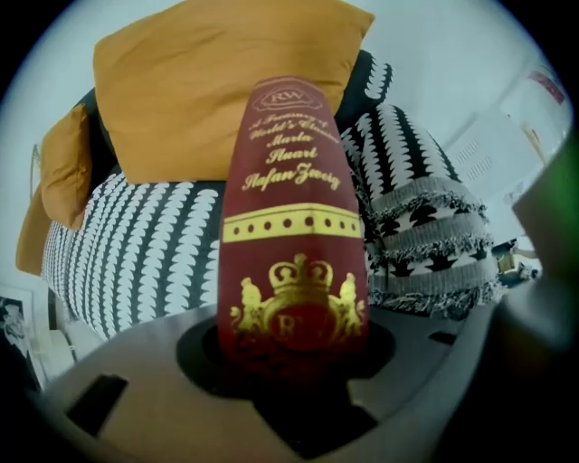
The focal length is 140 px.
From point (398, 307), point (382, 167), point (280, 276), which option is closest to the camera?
point (280, 276)

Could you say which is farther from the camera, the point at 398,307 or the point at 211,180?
the point at 211,180

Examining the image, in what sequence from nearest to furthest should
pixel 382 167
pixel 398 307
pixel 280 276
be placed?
pixel 280 276 → pixel 398 307 → pixel 382 167

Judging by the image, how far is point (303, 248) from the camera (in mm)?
69

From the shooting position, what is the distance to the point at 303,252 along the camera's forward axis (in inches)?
2.70

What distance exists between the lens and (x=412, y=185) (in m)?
0.164

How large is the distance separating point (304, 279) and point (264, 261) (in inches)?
0.90

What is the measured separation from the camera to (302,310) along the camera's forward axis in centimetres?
6.4

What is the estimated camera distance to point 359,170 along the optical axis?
0.295 metres

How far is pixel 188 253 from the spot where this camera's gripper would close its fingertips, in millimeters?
196

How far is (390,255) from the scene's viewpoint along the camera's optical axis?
204mm

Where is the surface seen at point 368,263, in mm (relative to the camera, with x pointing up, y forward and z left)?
(-57, 223, -143)

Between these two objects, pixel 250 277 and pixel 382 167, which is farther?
pixel 382 167

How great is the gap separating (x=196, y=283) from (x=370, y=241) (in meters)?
0.313

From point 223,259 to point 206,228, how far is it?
0.564ft

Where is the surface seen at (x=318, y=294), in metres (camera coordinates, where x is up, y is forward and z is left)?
(-0.032, 0.065, -0.015)

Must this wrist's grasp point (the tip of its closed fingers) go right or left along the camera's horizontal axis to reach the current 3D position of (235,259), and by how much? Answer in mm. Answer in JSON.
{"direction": "left", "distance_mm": 39}

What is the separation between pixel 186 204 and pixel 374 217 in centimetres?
36.8

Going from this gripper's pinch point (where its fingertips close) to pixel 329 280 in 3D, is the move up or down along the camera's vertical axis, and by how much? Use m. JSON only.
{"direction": "up", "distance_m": 0.028}

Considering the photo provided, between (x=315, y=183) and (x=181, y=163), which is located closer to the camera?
(x=315, y=183)

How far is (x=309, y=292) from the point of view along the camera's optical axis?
0.065 m

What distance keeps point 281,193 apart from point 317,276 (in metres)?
0.049

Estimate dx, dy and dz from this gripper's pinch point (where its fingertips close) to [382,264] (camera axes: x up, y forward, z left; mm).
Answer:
(-8, 115, -166)

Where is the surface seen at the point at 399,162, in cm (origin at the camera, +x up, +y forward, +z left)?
(12.3, 18.7, -19.4)

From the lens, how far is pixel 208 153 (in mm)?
186

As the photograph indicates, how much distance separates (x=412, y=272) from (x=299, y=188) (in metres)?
0.217

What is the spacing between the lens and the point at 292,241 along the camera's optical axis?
0.070 meters
